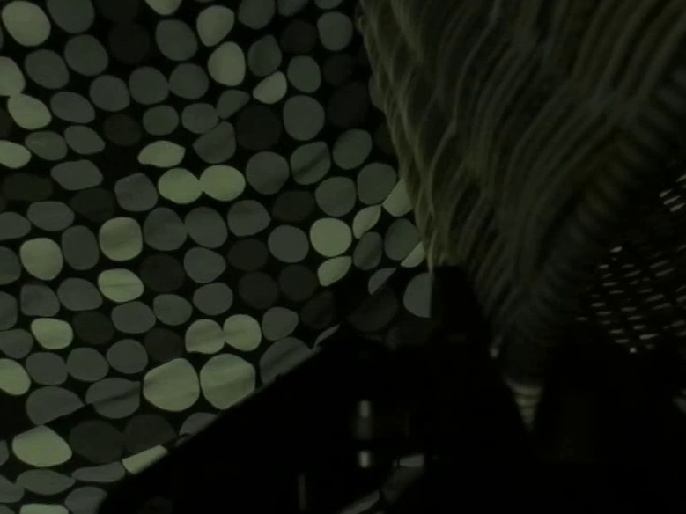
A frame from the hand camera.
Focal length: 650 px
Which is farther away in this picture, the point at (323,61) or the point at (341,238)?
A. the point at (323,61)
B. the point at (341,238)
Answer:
B
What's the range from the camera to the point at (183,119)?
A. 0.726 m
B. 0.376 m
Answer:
B
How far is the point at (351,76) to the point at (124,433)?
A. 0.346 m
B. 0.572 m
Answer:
A
